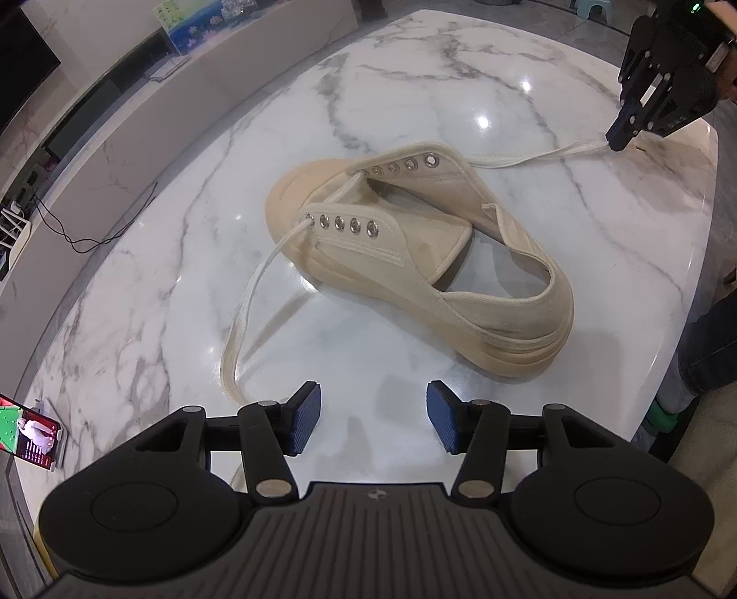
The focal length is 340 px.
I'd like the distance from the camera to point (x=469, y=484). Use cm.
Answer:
6.2
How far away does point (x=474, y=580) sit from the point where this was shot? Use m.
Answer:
0.035
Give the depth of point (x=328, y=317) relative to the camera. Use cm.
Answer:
26.5
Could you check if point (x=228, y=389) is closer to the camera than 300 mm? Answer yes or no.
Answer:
Yes
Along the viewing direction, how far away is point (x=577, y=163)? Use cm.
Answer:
27.4
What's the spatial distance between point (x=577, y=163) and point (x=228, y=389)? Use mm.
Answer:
380
